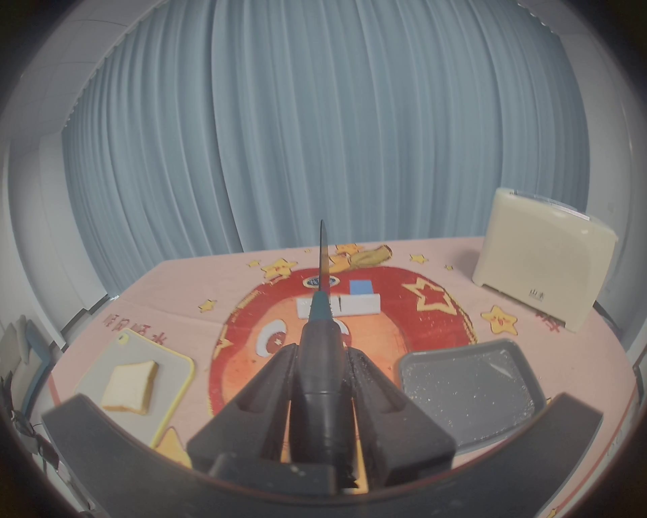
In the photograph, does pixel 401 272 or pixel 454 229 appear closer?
pixel 401 272

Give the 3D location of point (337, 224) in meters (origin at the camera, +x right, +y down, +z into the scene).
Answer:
(0.074, -0.191, 0.936)

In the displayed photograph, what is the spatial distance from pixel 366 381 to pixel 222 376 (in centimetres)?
19.4

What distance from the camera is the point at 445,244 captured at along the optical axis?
38.9 centimetres

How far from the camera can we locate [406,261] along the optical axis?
345mm

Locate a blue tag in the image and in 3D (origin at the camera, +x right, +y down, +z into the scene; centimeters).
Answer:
[361,287], at (6.3, 4.8, 29.0)

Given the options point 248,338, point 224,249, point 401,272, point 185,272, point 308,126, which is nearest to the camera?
point 248,338

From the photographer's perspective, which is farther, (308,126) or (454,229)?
(454,229)

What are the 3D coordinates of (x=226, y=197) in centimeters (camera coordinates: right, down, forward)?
(-54.8, -35.3, 88.9)

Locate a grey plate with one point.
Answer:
(469,391)

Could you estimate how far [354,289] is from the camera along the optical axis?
28.7cm

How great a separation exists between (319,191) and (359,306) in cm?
75.7

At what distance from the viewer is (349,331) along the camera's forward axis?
0.214 meters

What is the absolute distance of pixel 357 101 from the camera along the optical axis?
2.071 feet

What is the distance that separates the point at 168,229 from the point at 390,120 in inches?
61.97

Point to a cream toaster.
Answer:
(545, 259)

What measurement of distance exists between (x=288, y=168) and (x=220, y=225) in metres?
0.530

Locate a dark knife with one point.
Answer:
(323, 263)

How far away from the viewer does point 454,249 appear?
363 millimetres

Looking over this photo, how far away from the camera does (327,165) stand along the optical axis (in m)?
0.801

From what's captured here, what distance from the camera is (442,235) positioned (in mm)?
923
